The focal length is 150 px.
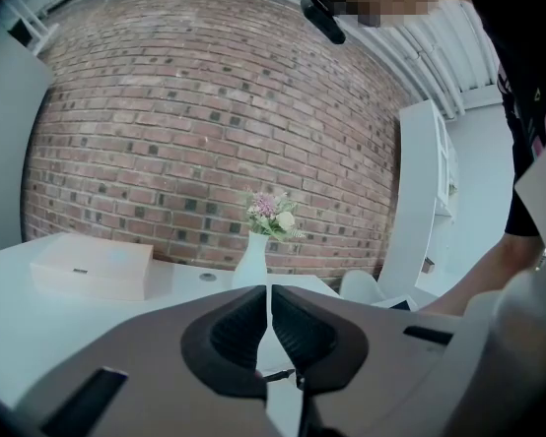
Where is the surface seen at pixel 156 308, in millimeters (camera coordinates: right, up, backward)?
(-276, -219, -269)

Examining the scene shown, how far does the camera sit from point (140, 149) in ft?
1.370

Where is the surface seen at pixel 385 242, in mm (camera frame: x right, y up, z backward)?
(827, -182, -944)

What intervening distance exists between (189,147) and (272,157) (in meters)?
0.331

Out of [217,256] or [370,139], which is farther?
[370,139]

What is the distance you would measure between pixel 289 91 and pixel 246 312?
82.7cm

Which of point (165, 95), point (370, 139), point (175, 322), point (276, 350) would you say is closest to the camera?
point (175, 322)

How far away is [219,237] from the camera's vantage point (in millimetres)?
568

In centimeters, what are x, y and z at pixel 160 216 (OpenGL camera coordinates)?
(-42.7, 0.7, -48.3)

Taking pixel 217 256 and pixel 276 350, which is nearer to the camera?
pixel 276 350

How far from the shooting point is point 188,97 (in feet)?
1.452

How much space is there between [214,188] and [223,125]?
0.838 feet

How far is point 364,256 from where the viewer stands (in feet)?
2.864

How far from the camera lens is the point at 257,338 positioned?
0.085 m

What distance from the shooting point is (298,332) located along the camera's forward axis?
0.071 meters

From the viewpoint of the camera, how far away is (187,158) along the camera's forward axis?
0.487 metres

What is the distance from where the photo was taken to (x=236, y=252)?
23.53 inches

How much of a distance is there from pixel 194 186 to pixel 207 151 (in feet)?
0.474

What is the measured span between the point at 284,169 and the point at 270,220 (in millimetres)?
336

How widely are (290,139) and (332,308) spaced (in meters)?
0.671

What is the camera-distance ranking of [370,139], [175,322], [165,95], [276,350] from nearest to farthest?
[175,322]
[276,350]
[165,95]
[370,139]

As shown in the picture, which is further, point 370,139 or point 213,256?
point 370,139

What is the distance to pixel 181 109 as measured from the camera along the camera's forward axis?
444 mm
